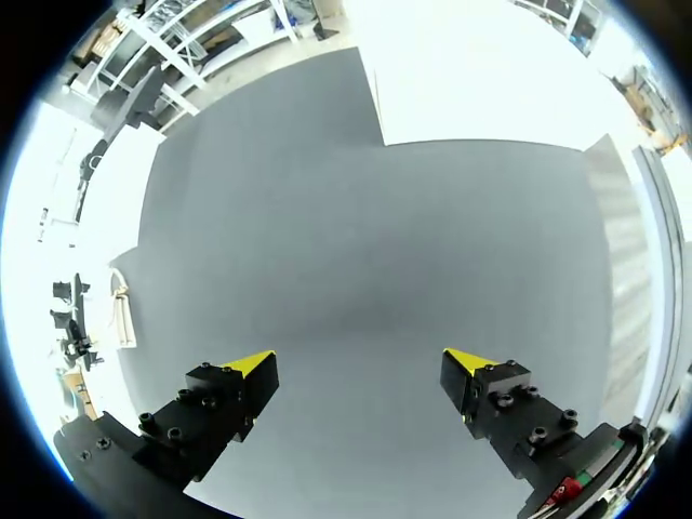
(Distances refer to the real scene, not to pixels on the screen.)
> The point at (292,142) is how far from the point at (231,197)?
12.5cm
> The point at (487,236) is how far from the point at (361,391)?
23.6cm
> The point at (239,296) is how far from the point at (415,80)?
33.6cm
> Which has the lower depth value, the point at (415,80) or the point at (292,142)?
the point at (415,80)
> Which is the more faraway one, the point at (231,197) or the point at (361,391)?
the point at (231,197)
